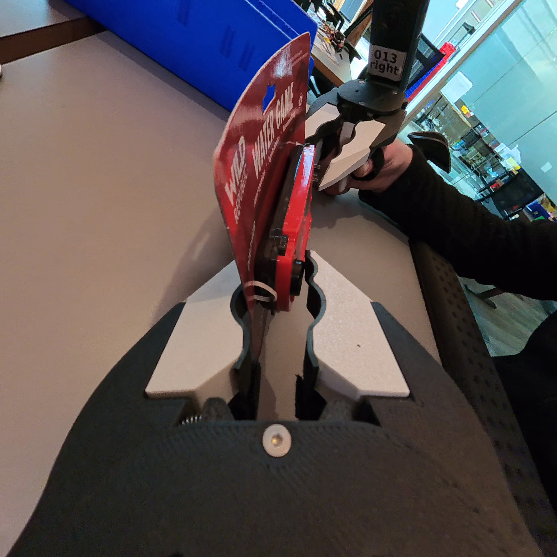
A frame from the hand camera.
[request] Pick the farther one: the grey table at [90, 211] or point [361, 181].
[reply] point [361, 181]
[request] depth of point [447, 366]
Answer in cm.
[reply] 29.0 centimeters
[request] what's the real distance the grey table at [90, 211] to the blue bin at [196, 39]
Answer in cm.
[reply] 23.8 centimeters
